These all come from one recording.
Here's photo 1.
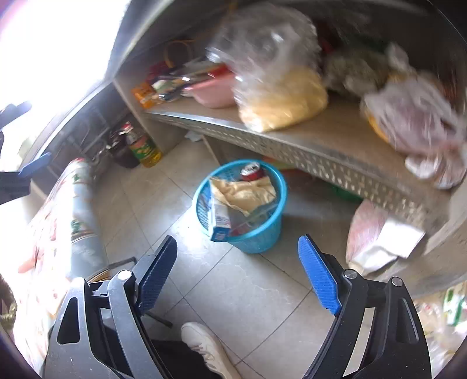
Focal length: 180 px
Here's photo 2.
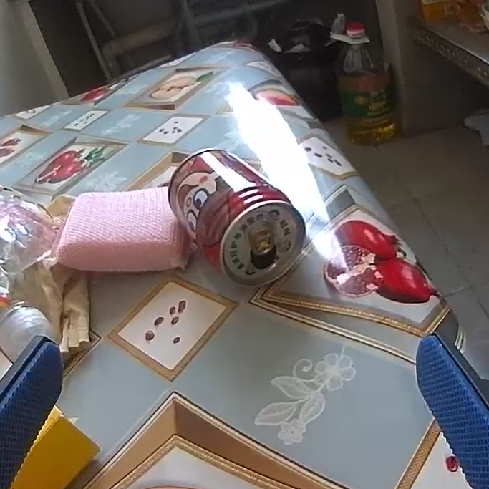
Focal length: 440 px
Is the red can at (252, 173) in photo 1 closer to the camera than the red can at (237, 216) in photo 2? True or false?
false
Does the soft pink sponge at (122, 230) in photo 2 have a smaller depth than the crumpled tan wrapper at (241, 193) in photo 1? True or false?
true
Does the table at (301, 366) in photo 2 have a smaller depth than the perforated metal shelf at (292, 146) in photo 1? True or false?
true
